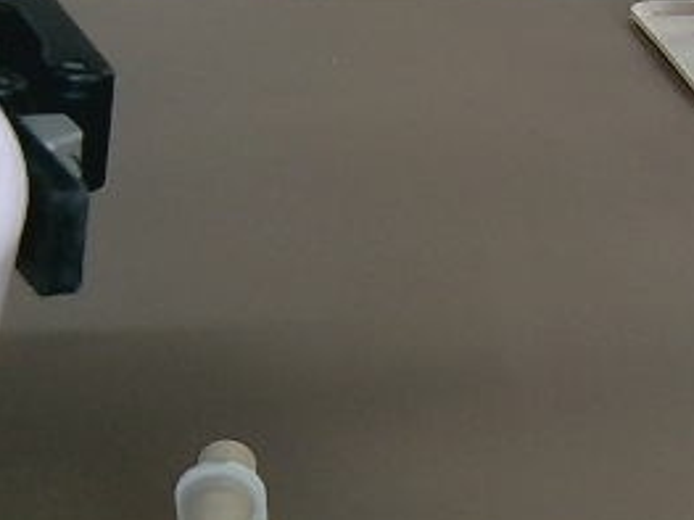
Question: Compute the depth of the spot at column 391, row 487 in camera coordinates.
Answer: 56.3 cm

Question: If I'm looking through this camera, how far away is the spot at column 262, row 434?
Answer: 60.4 cm

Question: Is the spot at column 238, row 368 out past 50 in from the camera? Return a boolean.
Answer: False

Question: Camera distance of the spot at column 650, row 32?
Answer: 116.4 cm

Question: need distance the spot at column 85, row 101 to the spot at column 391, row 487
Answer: 31.3 cm

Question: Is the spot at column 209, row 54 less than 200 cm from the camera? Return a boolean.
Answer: True

